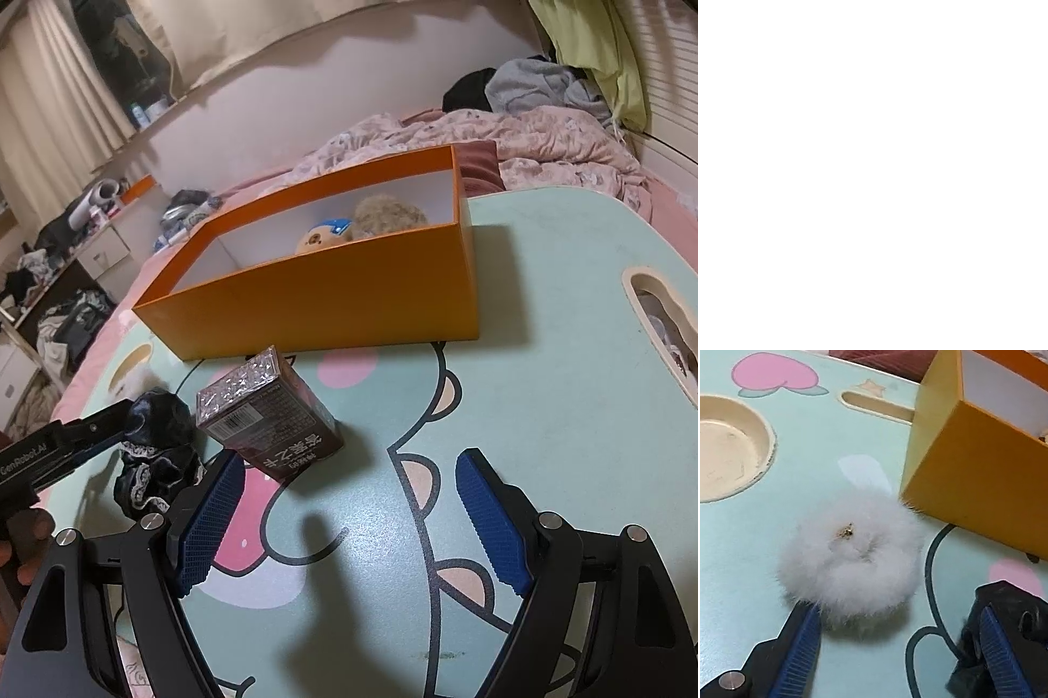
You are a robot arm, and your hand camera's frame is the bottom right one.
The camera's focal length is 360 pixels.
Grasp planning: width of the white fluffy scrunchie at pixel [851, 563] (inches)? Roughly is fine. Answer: 2
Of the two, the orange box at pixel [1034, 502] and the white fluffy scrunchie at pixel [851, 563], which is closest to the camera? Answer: white fluffy scrunchie
